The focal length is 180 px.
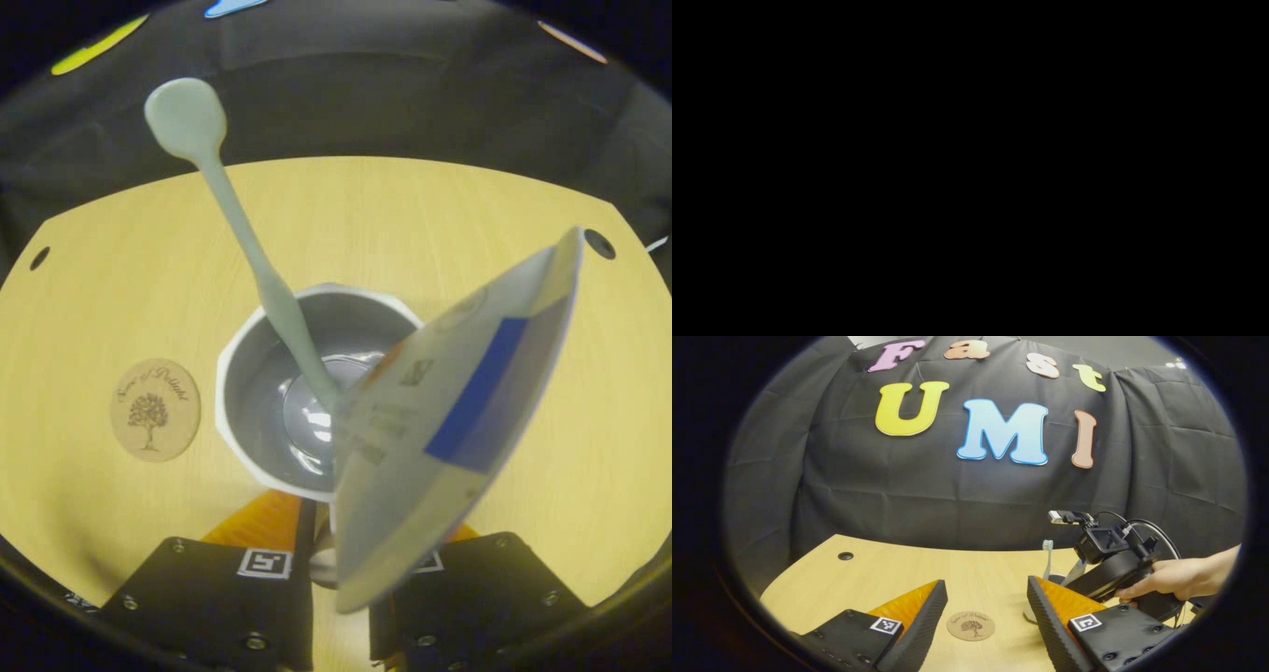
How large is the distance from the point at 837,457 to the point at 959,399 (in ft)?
2.187

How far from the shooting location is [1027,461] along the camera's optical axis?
2.408ft

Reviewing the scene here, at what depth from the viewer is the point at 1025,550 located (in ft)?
2.621

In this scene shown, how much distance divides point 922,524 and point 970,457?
0.376 meters

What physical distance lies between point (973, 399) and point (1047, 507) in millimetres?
673

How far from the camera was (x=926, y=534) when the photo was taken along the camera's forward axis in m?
0.751

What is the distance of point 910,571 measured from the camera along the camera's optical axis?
492 millimetres

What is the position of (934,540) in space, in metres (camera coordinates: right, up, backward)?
(-0.160, -0.180, -0.757)

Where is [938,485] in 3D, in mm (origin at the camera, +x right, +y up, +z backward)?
(-135, 88, -726)

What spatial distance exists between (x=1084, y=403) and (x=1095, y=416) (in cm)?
11.1

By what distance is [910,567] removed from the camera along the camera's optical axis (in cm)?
51.9

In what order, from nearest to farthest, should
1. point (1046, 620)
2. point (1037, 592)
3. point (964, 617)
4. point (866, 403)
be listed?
point (1046, 620)
point (1037, 592)
point (964, 617)
point (866, 403)

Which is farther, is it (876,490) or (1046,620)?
(876,490)

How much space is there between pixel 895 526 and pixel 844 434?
0.590m

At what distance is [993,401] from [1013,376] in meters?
0.240

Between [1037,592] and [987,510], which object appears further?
[987,510]

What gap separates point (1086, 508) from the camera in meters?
0.784

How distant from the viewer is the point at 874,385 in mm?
621

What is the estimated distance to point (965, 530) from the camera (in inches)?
29.97

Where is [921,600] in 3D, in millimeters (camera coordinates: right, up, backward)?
(-35, -77, -103)

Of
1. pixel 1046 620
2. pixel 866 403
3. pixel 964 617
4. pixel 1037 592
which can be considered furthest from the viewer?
pixel 866 403

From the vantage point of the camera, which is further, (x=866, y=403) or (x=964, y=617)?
(x=866, y=403)

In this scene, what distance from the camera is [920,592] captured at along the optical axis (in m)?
0.116
